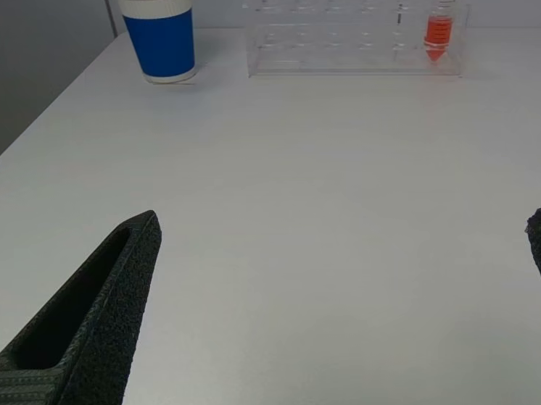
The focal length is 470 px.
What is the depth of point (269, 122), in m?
0.441
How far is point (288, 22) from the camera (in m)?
0.508
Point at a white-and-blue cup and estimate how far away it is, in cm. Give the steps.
Pixel: (149, 13)
Endpoints: (129, 32), (192, 29)
Apparent size = √((192 − 129)² + (32 − 29)²) = 63 px
Physical size ≈ 6.4 cm
Distance = focal length × physical size ÷ apparent size = 470 × 6.4 ÷ 63 = 47.7 cm
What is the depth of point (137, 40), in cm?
48.7
